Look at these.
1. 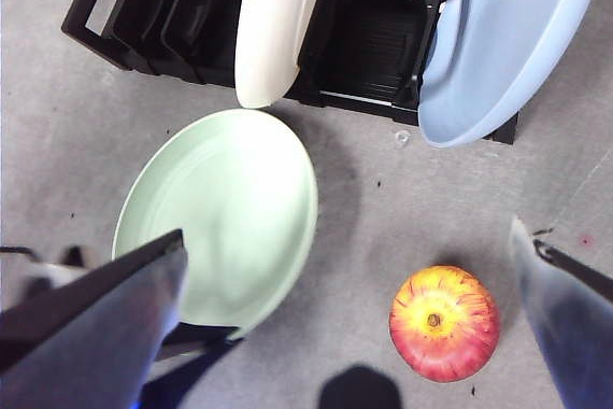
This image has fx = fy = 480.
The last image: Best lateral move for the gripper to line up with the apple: right.
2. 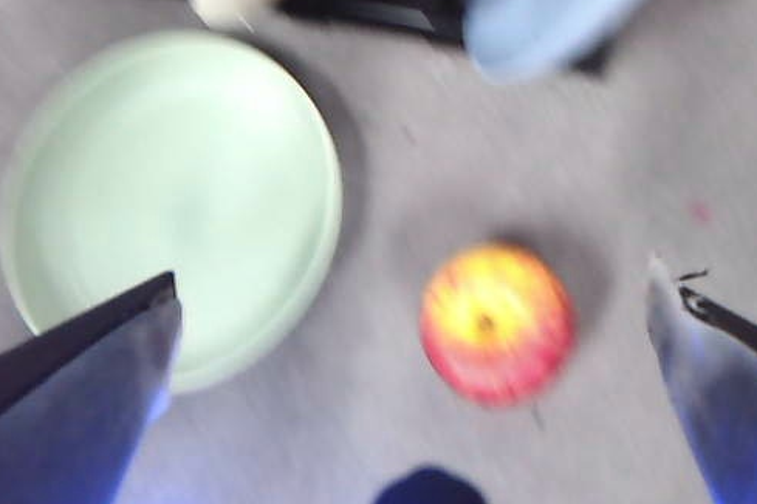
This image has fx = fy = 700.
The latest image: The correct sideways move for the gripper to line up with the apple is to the right.
